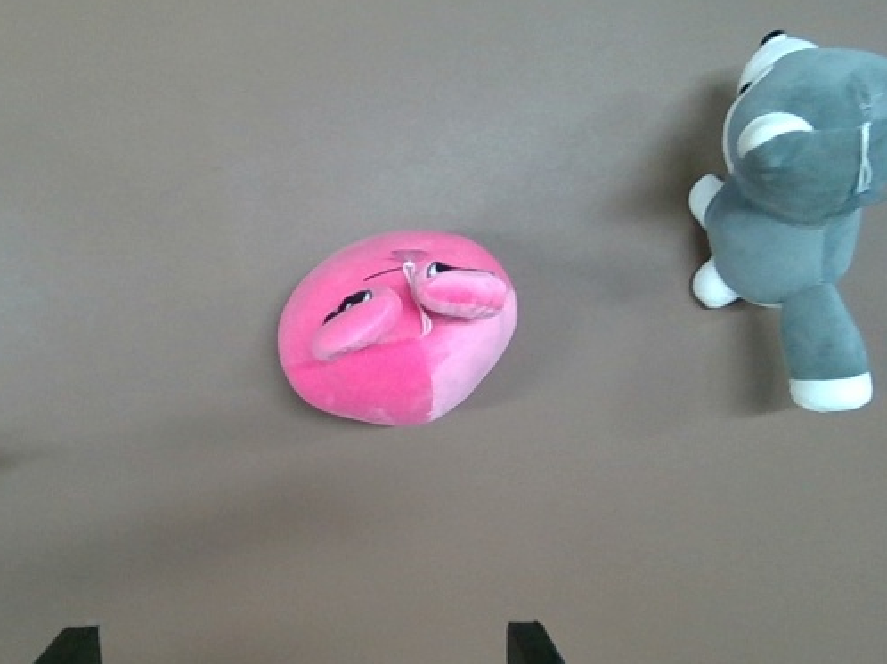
A slot cut to match the width of the ear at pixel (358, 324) is used for the pink toy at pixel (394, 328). Is the slot too narrow or too wide for it?
Answer: too narrow
If the ratio of the length of the ear to the length of the pink toy were reported as less than 1, would that be an error?
Answer: no
